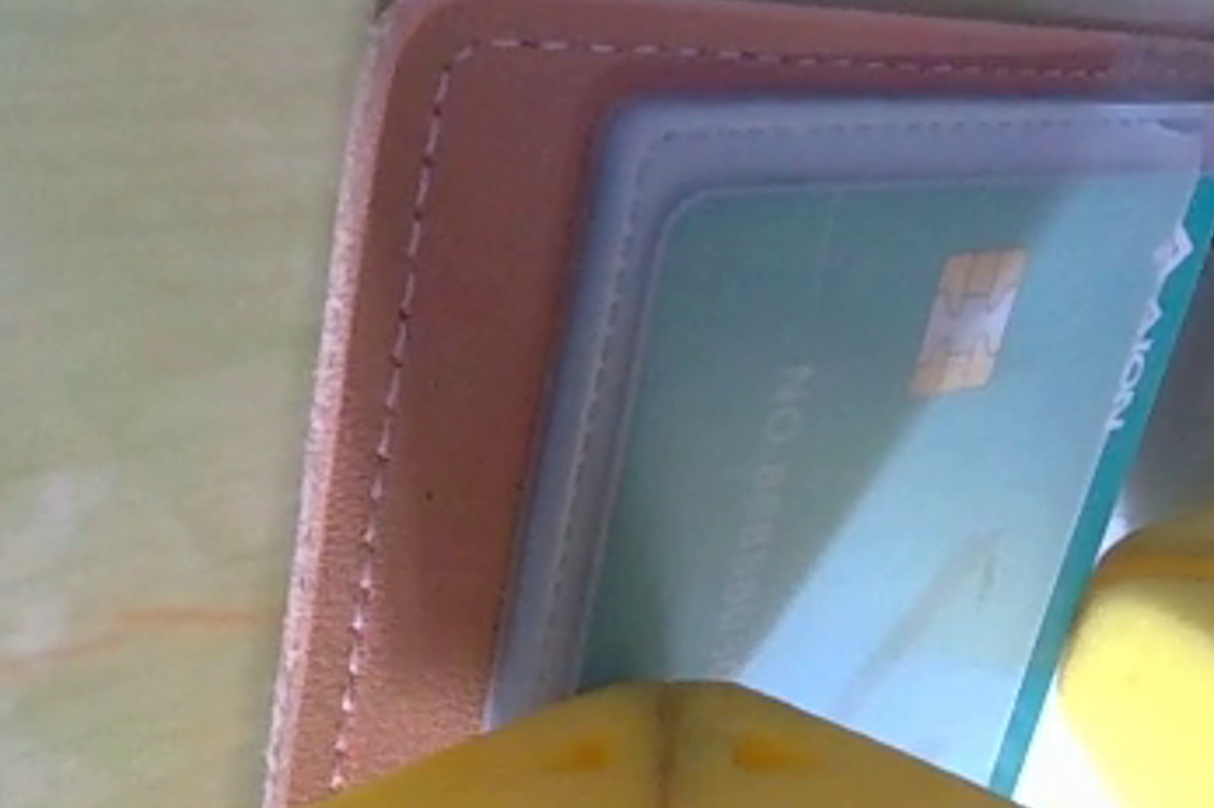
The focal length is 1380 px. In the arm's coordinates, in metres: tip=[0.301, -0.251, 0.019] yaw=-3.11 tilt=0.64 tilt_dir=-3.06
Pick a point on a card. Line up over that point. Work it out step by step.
Card: pixel (879, 417)
Where the gripper would land: (666, 669)
Gap right in the picture ≈ 0.017 m
Gap up in the picture ≈ 0.015 m
Picture right, in the arm's axes = (cos(yaw), sin(yaw)) = (cos(-3.11), sin(-3.11)) = (-1.000, -0.032)
Picture up, in the arm's axes = (-sin(yaw), cos(yaw)) = (0.032, -1.000)
Move = gap right × picture right + gap up × picture up = 0.017 × (-1.000, -0.032) + 0.015 × (0.032, -1.000) = (-0.017, -0.016) m
Goal = tip + move = (0.301, -0.251) + (-0.017, -0.016) = (0.284, -0.267) m
Length of the move = √((-0.017)² + (-0.016)²) = 0.023 m
Lined up before the move (within 0.02 m)? 0.023 ≥ 0.02, so no
